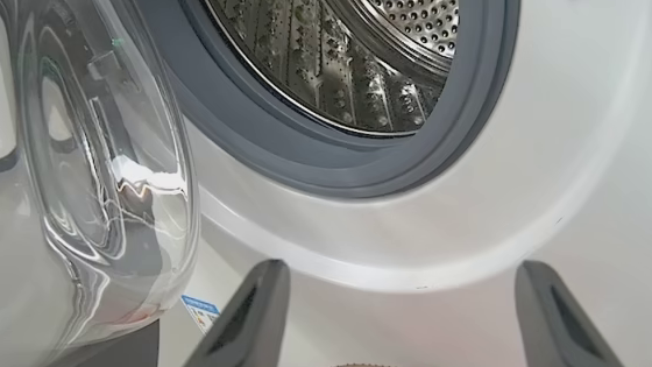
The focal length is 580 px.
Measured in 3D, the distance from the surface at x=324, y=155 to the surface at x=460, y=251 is 13.6 centimeters.
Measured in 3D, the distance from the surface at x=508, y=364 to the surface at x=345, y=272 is 15.1 centimeters.
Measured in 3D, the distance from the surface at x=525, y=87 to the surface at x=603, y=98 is 4.3 centimeters.
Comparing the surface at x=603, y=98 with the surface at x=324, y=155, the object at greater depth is the surface at x=324, y=155.
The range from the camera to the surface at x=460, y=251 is 40.4 centimeters.
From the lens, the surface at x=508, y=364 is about 41.9 centimeters away.
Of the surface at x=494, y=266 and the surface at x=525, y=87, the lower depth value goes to the surface at x=525, y=87.
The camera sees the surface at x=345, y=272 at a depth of 48.5 centimeters.
